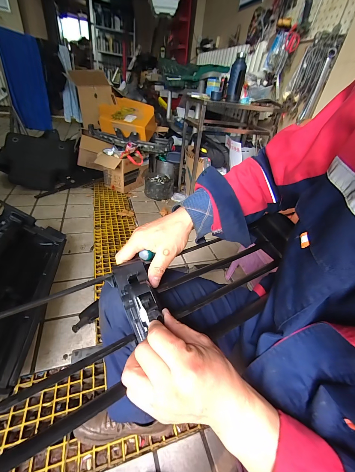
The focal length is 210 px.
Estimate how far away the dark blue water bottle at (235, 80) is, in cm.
141.2
